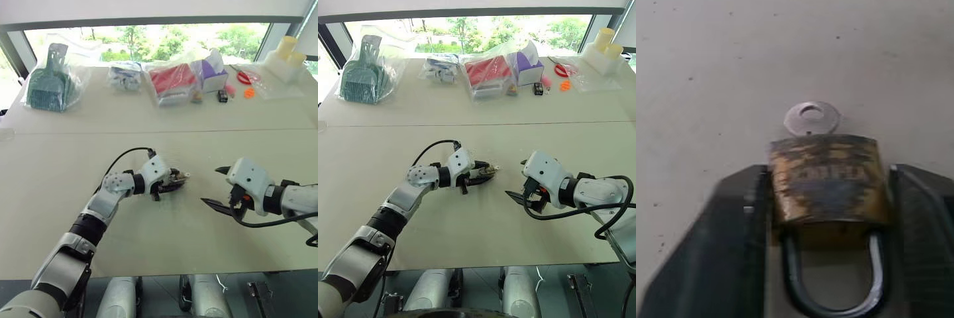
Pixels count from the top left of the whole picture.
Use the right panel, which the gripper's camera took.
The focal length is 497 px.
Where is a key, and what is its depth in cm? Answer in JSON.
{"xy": [811, 118], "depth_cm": 12.3}
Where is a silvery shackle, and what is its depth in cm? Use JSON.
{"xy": [840, 306], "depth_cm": 9.0}
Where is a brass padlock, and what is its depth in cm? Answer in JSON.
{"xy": [830, 181], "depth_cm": 9.4}
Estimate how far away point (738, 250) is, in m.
0.070
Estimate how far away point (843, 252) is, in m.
0.095
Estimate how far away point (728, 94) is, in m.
0.134
